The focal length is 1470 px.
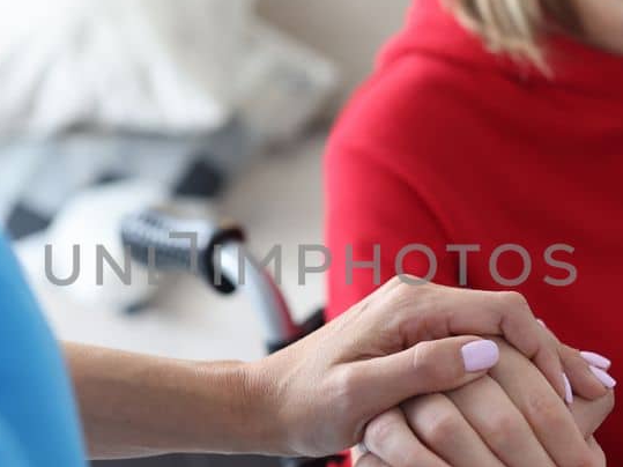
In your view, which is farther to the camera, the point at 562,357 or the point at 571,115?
the point at 571,115

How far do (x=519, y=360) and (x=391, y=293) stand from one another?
0.07 metres

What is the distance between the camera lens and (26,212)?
147 centimetres

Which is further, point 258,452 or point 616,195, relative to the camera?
point 616,195

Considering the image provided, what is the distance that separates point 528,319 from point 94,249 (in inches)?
28.5

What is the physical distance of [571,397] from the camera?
2.02 feet

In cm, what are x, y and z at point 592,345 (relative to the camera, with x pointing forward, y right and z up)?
(68, 13, -5)

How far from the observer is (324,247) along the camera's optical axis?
0.83 meters

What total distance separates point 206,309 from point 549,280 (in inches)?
24.2

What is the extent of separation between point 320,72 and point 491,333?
3.35ft

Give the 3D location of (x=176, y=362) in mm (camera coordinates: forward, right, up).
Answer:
(671, -62, -59)

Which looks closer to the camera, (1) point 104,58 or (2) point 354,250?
(2) point 354,250

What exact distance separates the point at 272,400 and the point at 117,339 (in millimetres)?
452

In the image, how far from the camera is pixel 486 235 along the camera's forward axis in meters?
0.75

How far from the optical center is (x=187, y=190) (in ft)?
4.88

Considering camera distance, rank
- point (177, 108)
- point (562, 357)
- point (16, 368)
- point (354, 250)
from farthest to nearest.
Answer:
1. point (177, 108)
2. point (354, 250)
3. point (562, 357)
4. point (16, 368)

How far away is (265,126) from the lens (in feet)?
5.19

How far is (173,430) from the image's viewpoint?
2.19ft

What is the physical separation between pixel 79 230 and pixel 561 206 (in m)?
0.66

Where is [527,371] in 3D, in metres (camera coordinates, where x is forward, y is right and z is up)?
(0.61, 0.09, -0.06)

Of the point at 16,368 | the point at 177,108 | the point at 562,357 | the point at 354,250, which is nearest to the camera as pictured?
the point at 16,368

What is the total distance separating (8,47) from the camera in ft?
5.01

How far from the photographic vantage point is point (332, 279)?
78 cm
